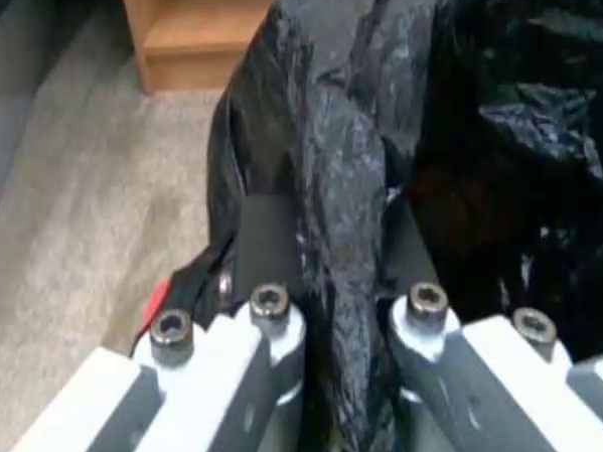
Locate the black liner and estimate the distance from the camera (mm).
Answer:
(493, 57), 180 mm

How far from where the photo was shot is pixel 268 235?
4.49 inches

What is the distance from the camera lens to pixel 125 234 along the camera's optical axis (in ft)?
2.027

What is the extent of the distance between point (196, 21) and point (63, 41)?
13.16 inches

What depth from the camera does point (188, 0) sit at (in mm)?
853

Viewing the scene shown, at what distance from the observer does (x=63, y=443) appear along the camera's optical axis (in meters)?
0.070

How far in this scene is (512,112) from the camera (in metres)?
0.191

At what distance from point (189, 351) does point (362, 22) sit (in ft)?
0.217

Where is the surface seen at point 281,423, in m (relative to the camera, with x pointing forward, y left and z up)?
(0.097, 0.004, -0.029)

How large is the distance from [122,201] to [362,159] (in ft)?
1.992

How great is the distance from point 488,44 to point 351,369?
0.403 feet

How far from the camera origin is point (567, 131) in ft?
0.639

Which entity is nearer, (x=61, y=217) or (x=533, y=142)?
(x=533, y=142)

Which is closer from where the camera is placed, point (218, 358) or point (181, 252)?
point (218, 358)

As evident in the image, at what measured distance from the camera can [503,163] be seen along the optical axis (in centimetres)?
20.1

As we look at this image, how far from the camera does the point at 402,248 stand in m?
0.109

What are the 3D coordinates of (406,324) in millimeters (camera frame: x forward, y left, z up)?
(96, -20, -14)

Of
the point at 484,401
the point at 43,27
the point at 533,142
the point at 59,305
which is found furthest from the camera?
the point at 43,27
